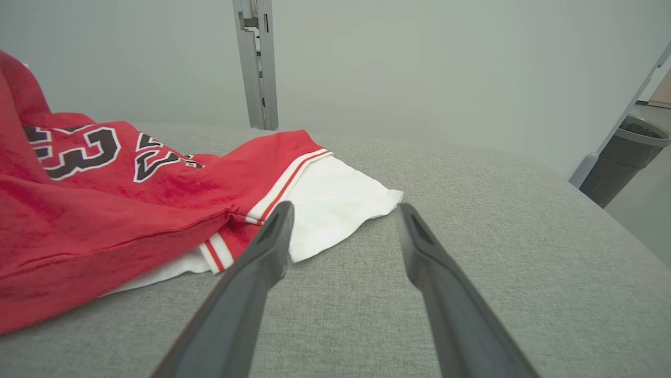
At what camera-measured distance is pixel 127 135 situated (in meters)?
0.232

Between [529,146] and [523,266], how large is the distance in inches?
26.94

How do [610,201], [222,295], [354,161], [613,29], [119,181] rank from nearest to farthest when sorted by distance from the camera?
[222,295], [119,181], [354,161], [613,29], [610,201]

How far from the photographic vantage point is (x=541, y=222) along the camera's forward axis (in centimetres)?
26.7

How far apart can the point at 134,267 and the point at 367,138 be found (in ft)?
1.091

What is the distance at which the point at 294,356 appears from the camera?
0.490 feet

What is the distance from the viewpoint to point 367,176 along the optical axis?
0.281m

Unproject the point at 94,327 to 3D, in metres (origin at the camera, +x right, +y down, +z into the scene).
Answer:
(-0.147, 0.084, 0.150)

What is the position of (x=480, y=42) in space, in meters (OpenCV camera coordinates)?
(0.332, -0.334, 0.575)

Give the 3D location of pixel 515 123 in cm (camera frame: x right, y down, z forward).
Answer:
(49.3, -17.9, 69.3)

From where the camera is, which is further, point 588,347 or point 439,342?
point 588,347

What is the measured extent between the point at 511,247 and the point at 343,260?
0.516 feet

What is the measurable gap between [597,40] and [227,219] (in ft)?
2.872

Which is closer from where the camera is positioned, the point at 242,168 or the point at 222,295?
the point at 222,295

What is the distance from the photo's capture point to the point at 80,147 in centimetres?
21.9

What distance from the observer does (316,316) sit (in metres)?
0.168

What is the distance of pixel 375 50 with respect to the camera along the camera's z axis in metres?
0.585

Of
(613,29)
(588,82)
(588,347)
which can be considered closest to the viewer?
(588,347)

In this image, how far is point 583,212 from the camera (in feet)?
0.967

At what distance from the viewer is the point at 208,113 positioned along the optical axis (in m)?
0.669

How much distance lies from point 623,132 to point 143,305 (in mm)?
1136

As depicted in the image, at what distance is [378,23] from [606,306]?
58.9 centimetres

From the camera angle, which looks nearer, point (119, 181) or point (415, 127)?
point (119, 181)
